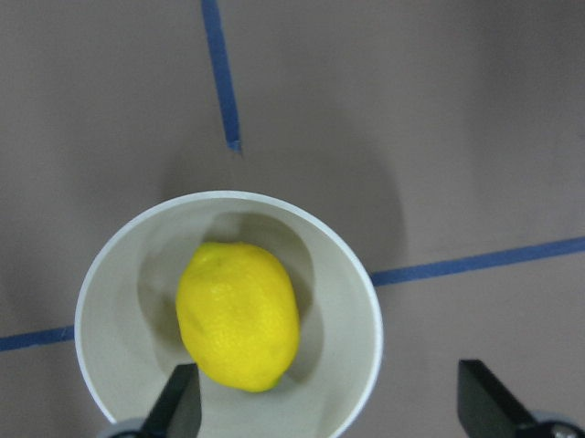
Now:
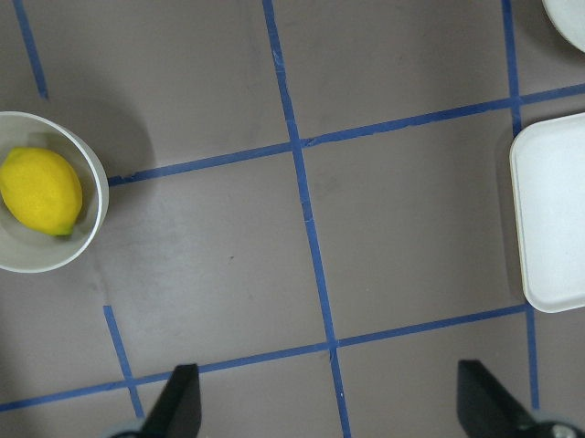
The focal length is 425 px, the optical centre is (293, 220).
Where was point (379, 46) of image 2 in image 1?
out of view
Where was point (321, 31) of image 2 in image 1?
out of view
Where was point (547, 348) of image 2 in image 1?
out of view
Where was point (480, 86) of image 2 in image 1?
out of view
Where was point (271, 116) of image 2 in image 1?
out of view
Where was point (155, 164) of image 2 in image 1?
[408, 261]
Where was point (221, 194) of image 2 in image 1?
[509, 310]
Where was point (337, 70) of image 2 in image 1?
out of view
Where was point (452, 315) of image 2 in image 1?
out of view
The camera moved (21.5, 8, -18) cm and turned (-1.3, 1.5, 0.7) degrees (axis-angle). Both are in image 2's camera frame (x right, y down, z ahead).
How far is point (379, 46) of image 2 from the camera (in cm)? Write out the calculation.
Same point in image 1: out of view, so can't triangulate
Estimated depth ≈ 43.5 cm
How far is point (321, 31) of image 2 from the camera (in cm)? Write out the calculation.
Same point in image 1: out of view, so can't triangulate
Estimated depth ≈ 42.9 cm
